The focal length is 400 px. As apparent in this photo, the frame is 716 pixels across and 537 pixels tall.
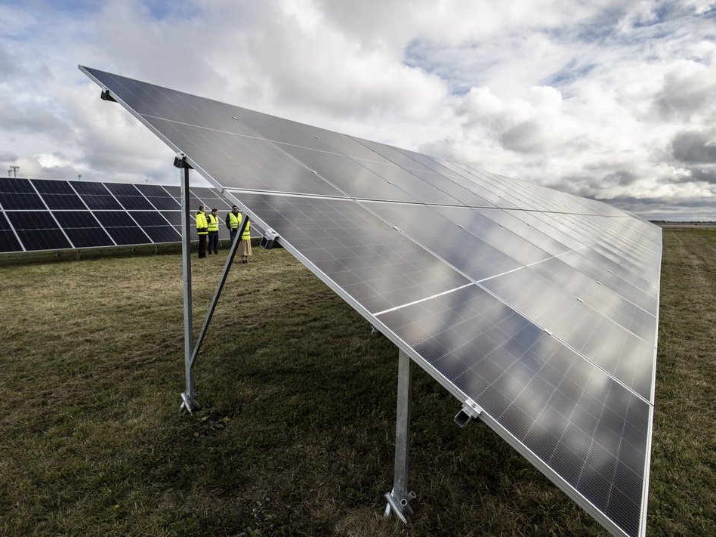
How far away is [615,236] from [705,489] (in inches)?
448

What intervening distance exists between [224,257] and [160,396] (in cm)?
1207

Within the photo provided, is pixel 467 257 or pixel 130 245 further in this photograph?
pixel 130 245

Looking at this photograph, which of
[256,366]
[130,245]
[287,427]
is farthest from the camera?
[130,245]

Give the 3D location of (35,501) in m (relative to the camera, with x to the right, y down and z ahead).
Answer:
(-2.91, 2.10, 3.30)

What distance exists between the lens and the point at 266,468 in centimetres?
401

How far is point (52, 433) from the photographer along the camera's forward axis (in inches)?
167

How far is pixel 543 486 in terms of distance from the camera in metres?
4.16

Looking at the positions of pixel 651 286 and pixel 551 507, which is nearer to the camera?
pixel 551 507

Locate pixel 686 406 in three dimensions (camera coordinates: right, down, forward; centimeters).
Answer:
(466, 198, 611)

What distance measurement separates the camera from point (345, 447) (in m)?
4.41

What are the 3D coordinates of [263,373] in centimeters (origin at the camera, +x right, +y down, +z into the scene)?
(-149, 165, 608)

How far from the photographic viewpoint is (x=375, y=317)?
2.54 m

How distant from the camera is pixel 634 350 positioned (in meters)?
4.20

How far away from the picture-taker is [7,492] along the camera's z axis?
11.1 ft

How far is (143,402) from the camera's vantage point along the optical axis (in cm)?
504

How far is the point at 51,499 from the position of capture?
131 inches

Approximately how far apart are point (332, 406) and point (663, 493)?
140 inches

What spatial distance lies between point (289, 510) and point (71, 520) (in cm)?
185

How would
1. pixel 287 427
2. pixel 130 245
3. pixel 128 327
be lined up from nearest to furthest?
pixel 287 427, pixel 128 327, pixel 130 245

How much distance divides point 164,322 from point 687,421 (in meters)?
8.95

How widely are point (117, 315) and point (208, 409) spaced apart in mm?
5096

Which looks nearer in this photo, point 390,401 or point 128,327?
point 390,401
